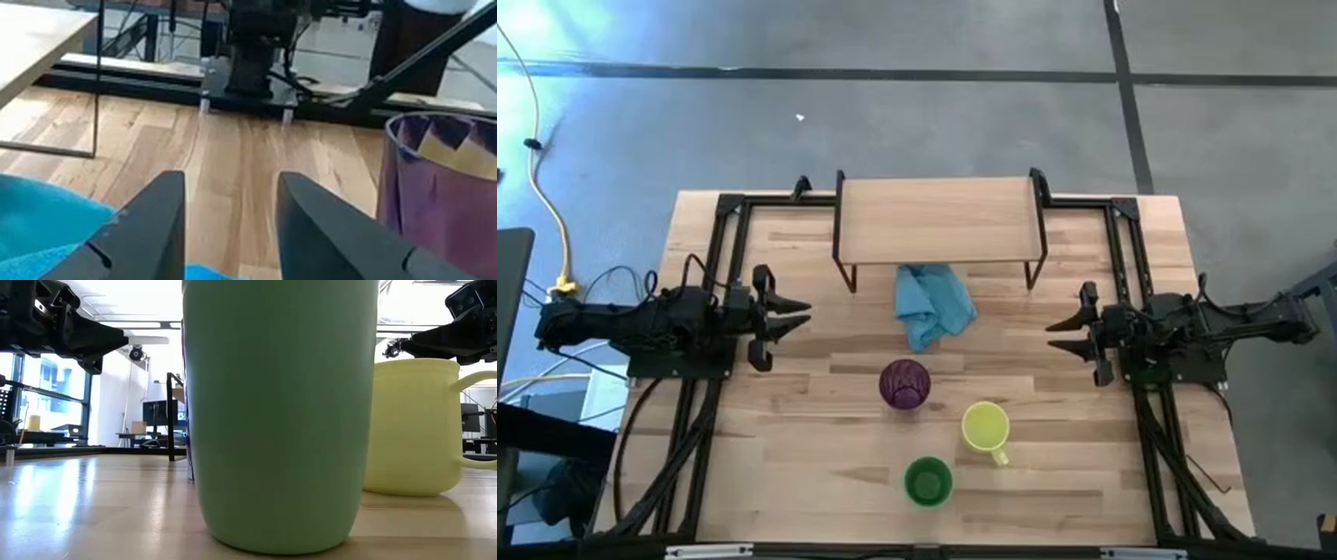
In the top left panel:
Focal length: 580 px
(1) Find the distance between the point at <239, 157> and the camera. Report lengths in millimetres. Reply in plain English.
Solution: Measured from the camera, the point at <239, 157> is 645 millimetres away.
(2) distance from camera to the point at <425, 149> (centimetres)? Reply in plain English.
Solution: Seen from the camera, the point at <425, 149> lies at a depth of 30.9 centimetres.
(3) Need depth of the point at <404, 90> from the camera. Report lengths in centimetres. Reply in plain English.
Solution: The camera sees the point at <404, 90> at a depth of 83.4 centimetres.
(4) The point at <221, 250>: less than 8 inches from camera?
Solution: no
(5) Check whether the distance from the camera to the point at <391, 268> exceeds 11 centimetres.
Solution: no
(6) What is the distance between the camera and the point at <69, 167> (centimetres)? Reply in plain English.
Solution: The z-distance from the camera to the point at <69, 167> is 56.3 centimetres.
